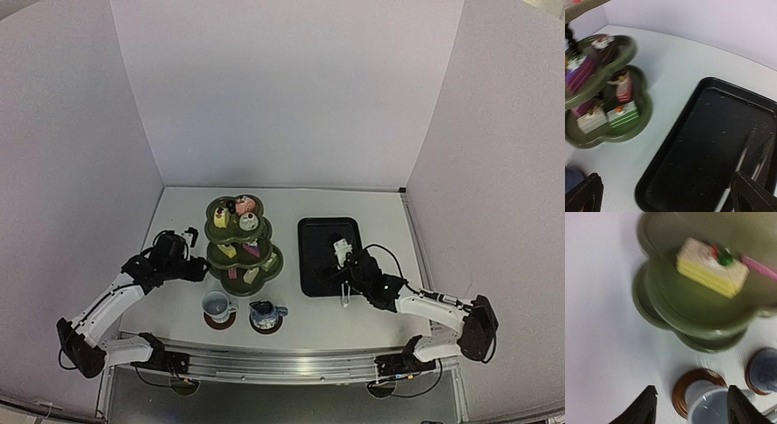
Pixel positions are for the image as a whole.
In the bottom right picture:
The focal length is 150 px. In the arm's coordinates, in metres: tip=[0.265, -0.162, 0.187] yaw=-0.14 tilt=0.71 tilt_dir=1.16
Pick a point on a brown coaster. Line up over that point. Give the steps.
Brown coaster: pixel (691, 381)
Spot straight below the gripper: (671, 366)
Error right in the picture ≈ 0.035 m
Error up in the picture ≈ -0.029 m
Picture right, in the arm's axes = (cos(yaw), sin(yaw)) = (cos(-0.14), sin(-0.14)) = (0.990, -0.140)
Picture up, in the arm's axes = (-sin(yaw), cos(yaw)) = (0.140, 0.990)
Move = error right * picture right + error up * picture up = 0.035 * (0.990, -0.140) + (-0.029) * (0.140, 0.990) = (0.031, -0.034) m
Target = tip + move = (0.265, -0.162) + (0.031, -0.034) = (0.296, -0.196) m
Length of the move = sqrt(0.031^2 + (-0.034)^2) = 0.046 m
Already lined up (within 0.02 m)? 0.046 >= 0.02, so no
